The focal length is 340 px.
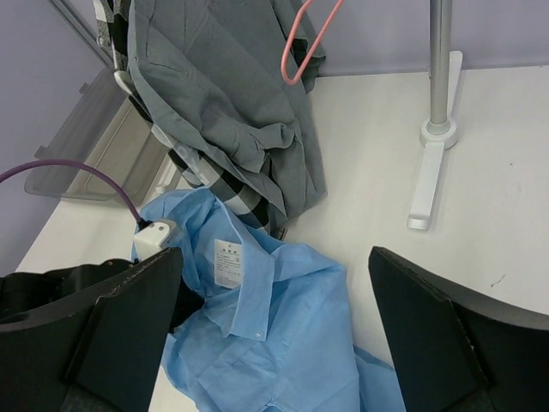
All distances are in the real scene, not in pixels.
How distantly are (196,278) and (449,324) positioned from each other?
19.57 inches

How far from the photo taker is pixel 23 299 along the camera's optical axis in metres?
0.337

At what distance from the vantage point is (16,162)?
0.760 m

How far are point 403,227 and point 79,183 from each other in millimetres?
766

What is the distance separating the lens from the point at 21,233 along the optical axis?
782 mm

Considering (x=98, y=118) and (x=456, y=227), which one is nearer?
(x=456, y=227)

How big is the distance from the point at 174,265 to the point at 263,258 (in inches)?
10.72

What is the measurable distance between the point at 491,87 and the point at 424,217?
0.300 meters

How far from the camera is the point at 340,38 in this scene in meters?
0.675

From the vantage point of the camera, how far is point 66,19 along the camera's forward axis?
815 mm

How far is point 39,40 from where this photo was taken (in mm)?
771

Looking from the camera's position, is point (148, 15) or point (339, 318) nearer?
point (148, 15)

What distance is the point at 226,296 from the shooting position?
48.4 centimetres

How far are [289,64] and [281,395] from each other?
53.7 cm

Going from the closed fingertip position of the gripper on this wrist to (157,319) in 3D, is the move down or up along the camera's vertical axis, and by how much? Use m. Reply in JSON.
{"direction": "down", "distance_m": 0.021}

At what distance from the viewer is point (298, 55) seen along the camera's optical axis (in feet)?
2.114

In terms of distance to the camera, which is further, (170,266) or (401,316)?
(170,266)

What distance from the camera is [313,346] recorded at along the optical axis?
0.410 meters

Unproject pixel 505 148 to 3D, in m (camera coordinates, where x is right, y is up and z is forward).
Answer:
(0.360, 0.097, 0.525)

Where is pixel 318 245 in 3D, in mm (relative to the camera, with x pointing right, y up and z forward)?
(66, -59, 546)

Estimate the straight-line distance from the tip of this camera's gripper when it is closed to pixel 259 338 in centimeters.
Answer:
30.5

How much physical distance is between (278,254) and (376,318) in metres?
0.170

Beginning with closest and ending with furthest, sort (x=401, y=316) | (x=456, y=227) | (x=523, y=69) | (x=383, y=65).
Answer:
(x=401, y=316), (x=456, y=227), (x=523, y=69), (x=383, y=65)

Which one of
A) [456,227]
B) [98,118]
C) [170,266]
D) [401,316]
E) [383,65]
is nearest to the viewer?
[401,316]

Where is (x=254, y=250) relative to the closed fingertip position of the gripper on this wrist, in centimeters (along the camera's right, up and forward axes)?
(-2.7, -3.0, 26.1)

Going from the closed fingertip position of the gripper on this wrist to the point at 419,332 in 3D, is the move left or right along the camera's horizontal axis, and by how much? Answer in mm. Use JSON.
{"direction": "right", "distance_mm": 43}

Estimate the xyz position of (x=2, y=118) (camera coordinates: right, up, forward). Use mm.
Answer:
(-602, 200, 725)
